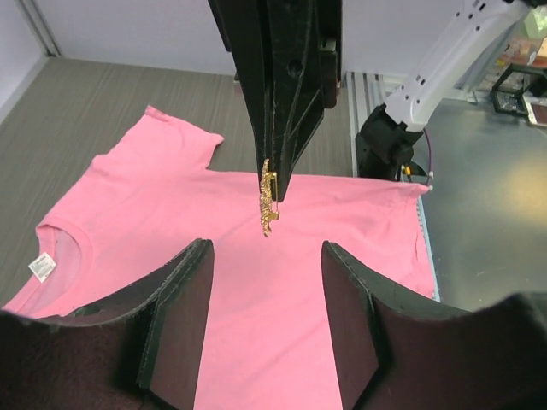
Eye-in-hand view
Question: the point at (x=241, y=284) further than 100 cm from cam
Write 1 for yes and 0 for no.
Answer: 0

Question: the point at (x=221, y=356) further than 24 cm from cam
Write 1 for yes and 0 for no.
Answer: 1

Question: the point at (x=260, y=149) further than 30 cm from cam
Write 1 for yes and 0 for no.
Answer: 0

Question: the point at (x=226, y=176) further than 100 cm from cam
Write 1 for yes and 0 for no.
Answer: 0

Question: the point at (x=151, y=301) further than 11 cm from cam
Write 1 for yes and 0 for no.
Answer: 0

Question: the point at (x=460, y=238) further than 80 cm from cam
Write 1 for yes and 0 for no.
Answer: 0

